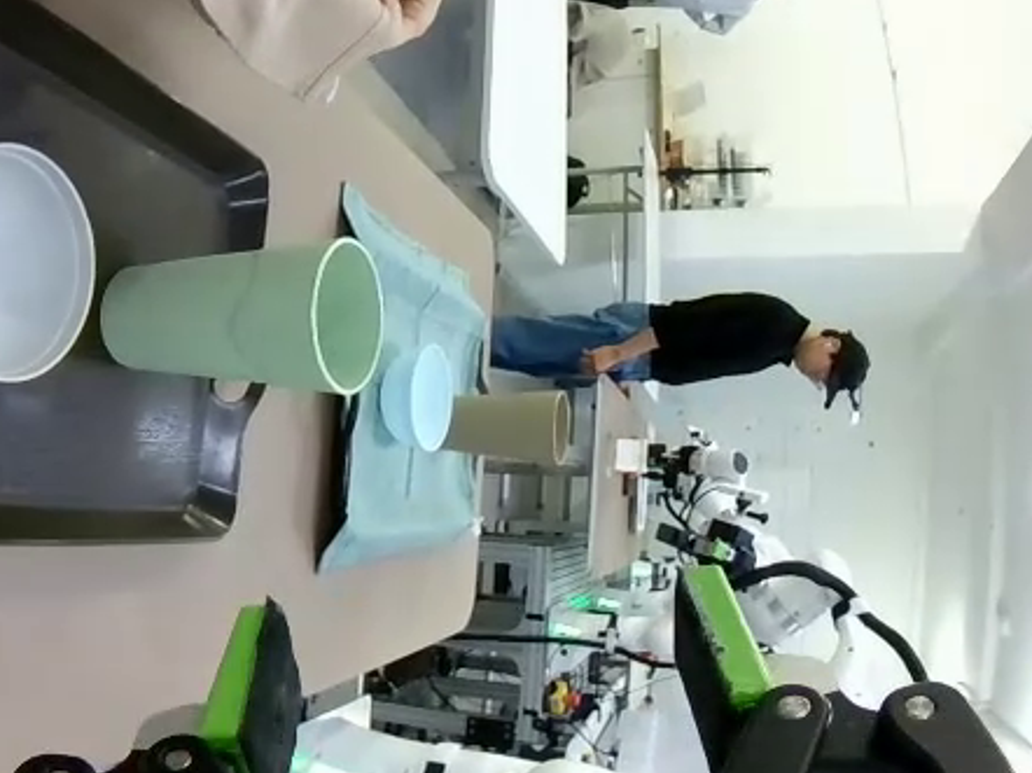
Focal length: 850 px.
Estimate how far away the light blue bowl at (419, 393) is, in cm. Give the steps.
Real size ≈ 11.2 cm
Edge pixels: (417, 349), (417, 447)
Size in pixels = 447 - 349 = 98 px
Distance = focal length * real size / size in pixels = 850 * 11.2 / 98 = 97.1 cm
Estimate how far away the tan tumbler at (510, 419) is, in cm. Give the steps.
Real size ≈ 7.9 cm
Edge pixels: (505, 459), (514, 394)
Size in pixels = sqrt((514 - 505)^2 + (459 - 394)^2) = 66 px
Distance = focal length * real size / size in pixels = 850 * 7.9 / 66 = 101.7 cm
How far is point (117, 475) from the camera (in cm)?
59.5
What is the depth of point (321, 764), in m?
1.08
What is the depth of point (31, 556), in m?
0.49
